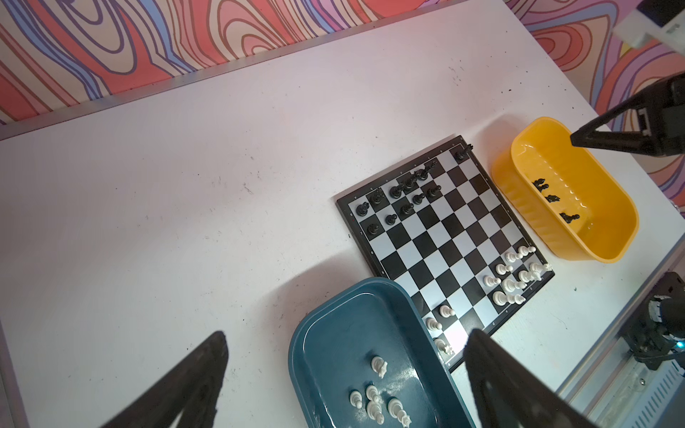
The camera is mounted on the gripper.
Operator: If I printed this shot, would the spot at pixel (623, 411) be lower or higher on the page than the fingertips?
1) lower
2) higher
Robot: 1
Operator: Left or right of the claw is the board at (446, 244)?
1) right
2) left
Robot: 1
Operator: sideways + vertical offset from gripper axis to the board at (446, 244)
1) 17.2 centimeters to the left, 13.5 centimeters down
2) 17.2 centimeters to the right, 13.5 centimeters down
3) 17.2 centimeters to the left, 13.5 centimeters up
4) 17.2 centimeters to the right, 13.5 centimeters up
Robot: 2
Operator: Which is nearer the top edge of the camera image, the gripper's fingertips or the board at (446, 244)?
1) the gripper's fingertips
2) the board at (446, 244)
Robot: 2
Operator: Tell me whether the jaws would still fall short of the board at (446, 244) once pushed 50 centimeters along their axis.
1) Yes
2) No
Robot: 2
